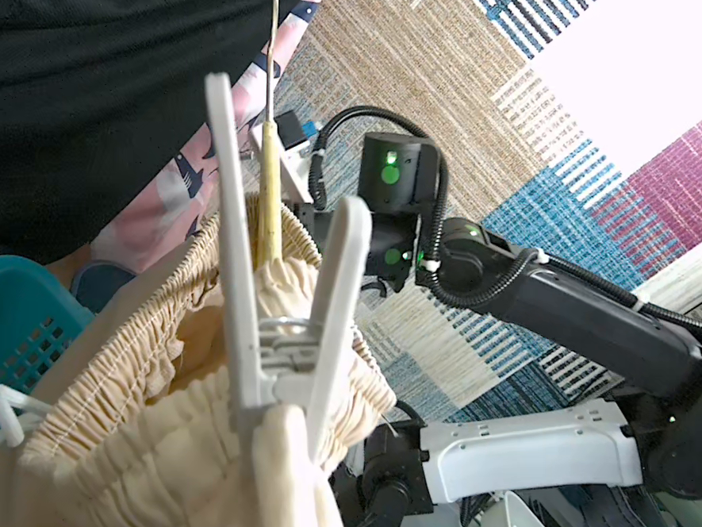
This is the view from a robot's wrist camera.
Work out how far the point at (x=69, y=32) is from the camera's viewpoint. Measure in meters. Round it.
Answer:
0.29 m
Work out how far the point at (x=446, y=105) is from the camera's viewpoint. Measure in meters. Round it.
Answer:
0.75 m
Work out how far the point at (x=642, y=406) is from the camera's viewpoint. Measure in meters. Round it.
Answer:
0.52 m
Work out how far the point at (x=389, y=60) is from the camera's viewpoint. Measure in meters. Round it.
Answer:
0.73 m
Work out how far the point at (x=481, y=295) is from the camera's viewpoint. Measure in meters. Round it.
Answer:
0.48 m
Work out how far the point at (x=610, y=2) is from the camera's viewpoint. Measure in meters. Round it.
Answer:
0.69 m
